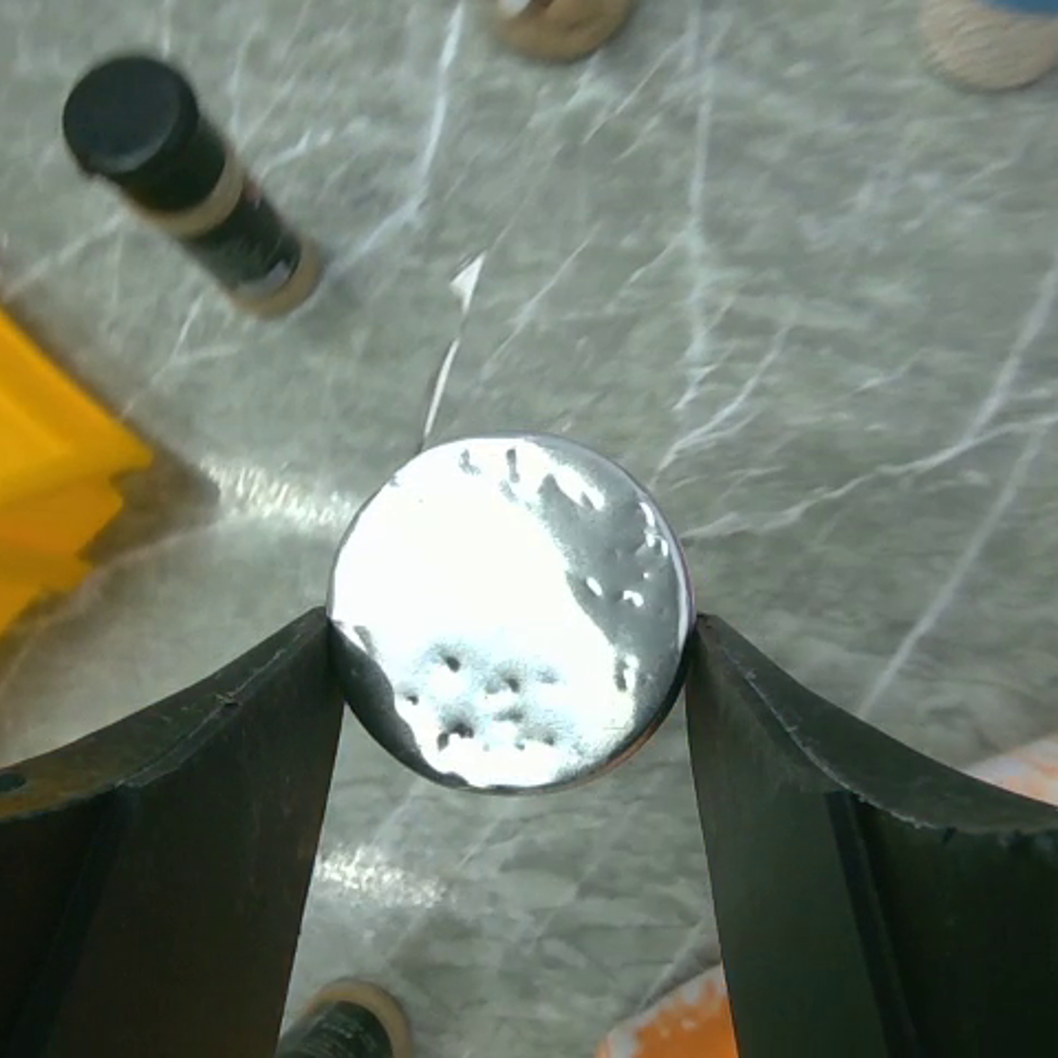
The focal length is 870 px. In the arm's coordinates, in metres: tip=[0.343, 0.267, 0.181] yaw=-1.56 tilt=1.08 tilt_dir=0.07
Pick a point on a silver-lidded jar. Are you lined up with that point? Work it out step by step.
Silver-lidded jar: pixel (510, 605)
Where the gripper would land if lowered straight down: (512, 632)
Offset right in the image ≈ 0.002 m
Offset up in the image ≈ 0.003 m
Image right, in the arm's axes = (cos(yaw), sin(yaw)) = (cos(-1.56), sin(-1.56)) = (0.011, -1.000)
Image up, in the arm's axes = (-sin(yaw), cos(yaw)) = (1.000, 0.011)
Move = offset right × image right + offset up × image up = 0.002 × (0.011, -1.000) + 0.003 × (1.000, 0.011) = (0.003, -0.002) m
Target = tip + move = (0.343, 0.267) + (0.003, -0.002) = (0.346, 0.265) m
Distance to move = √(0.003² + (-0.002)²) = 0.004 m
Lined up (within 0.02 m)? 0.004 < 0.02, so yes
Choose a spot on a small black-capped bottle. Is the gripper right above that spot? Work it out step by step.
Small black-capped bottle: pixel (137, 131)
Where the gripper would land if lowered straight down: (512, 632)
Offset right in the image ≈ -0.118 m
Offset up in the image ≈ 0.147 m
Image right, in the arm's axes = (cos(yaw), sin(yaw)) = (cos(-1.56), sin(-1.56)) = (0.011, -1.000)
Image up, in the arm's axes = (-sin(yaw), cos(yaw)) = (1.000, 0.011)
Move = offset right × image right + offset up × image up = -0.118 × (0.011, -1.000) + 0.147 × (1.000, 0.011) = (0.146, 0.120) m
Target = tip + move = (0.343, 0.267) + (0.146, 0.120) = (0.489, 0.387) m
Distance to move = √(0.146² + 0.120²) = 0.189 m
Lined up (within 0.02 m)? 0.189 ≥ 0.02, so no
